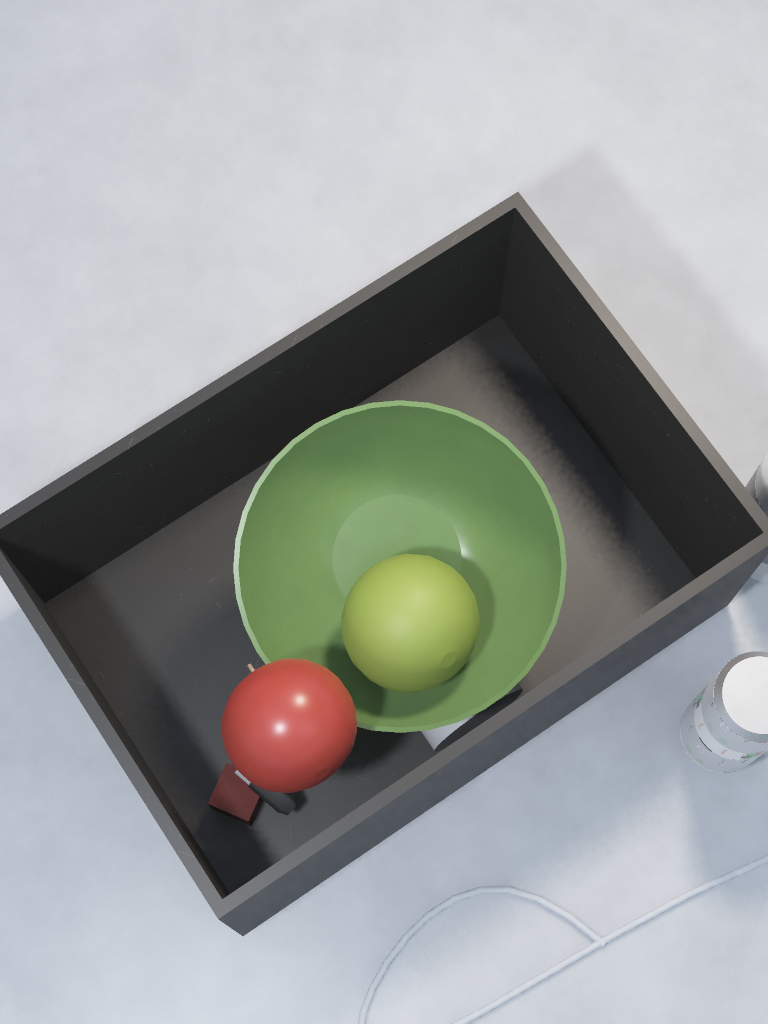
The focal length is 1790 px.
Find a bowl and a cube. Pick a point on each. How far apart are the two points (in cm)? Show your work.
Bowl: pixel (388, 509), depth ≈ 109.6 cm
Cube: pixel (235, 797), depth ≈ 111.4 cm
Gap across the image ≈ 20.3 cm
Depth gap = 111.4 − 109.6 = 1.8 cm
Straight-line distance = √(gap across the image² + depth gap²) = √(20.3² + 1.8²) = 20.4 cm
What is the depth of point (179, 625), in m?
1.174
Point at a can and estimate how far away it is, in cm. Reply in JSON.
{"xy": [729, 716], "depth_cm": 102.4}
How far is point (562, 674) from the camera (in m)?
0.994
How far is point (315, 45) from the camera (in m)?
1.298
